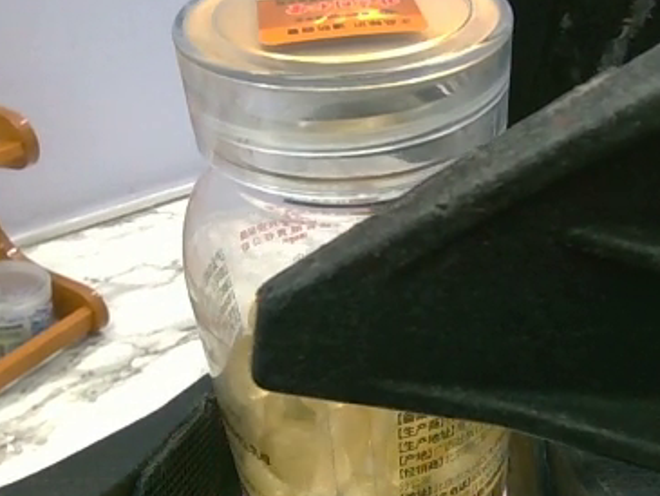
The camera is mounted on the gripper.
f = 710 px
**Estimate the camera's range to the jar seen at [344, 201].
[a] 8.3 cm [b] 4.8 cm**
a

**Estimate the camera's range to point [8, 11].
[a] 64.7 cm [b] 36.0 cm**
a

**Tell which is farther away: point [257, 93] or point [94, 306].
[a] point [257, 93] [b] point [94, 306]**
b

